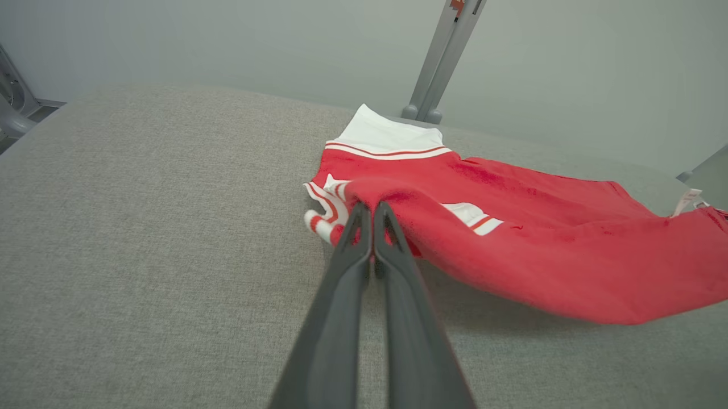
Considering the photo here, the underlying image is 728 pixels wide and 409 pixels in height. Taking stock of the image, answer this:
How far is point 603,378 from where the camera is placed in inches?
8.52

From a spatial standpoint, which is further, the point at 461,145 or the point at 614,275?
the point at 461,145

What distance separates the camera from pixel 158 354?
0.551ft

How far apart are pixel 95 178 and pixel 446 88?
674mm

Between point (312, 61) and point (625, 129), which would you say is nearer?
point (312, 61)

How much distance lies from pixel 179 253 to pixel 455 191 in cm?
26.8

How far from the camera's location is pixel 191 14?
1.807 ft

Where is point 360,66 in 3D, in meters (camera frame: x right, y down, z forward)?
(-0.006, -0.299, 0.636)

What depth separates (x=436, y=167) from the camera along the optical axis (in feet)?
1.099

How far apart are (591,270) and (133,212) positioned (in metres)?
0.400

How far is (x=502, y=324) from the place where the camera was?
22.7 centimetres

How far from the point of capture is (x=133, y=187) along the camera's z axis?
0.784ft

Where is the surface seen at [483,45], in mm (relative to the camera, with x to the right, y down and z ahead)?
(267, -333, 602)

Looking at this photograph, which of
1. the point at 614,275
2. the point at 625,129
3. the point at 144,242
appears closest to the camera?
the point at 144,242

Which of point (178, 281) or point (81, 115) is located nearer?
point (178, 281)

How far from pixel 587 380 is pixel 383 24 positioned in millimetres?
639

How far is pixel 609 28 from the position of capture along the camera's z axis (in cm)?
56.9

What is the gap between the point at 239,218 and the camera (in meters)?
0.238

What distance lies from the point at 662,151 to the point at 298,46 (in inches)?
43.93

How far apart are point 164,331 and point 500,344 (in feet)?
0.802

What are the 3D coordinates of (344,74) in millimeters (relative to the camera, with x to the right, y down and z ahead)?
(-42, -286, 649)

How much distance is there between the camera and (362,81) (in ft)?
2.171

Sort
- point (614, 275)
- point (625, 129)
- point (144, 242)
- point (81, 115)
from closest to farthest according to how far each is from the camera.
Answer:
point (144, 242) → point (614, 275) → point (81, 115) → point (625, 129)
